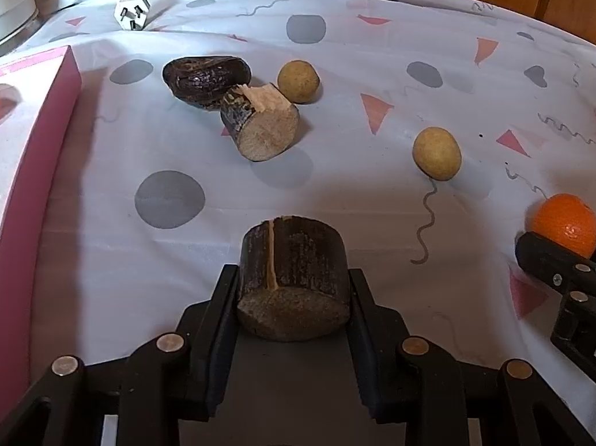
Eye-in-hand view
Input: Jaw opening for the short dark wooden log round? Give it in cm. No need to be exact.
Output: approx. 3cm
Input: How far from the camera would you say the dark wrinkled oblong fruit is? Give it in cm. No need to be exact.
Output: approx. 17cm
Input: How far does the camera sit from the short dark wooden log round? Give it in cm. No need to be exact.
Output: approx. 9cm
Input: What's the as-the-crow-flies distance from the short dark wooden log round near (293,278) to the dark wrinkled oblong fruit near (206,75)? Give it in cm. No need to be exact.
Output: approx. 12cm
